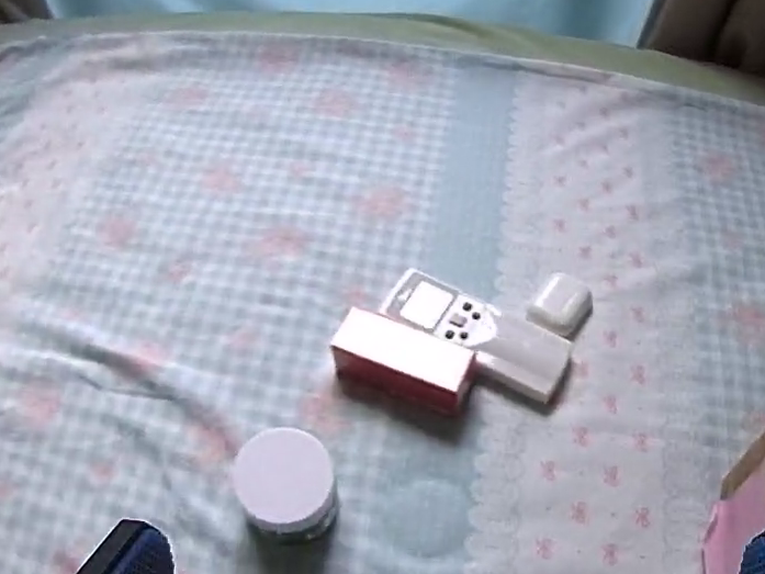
**Question:** Suppose you trimmed away the right half of the picture. Would most of the small white earbud case located at (x=561, y=302) remain?
**Answer:** No

**Question:** After rotating the image a quarter turn to the right, would the white-lidded jar sit below or above the white remote?
**Answer:** Above

**Question:** Of the white-lidded jar or the white remote, which would a right-moving sweep hit last?
**Answer:** The white remote

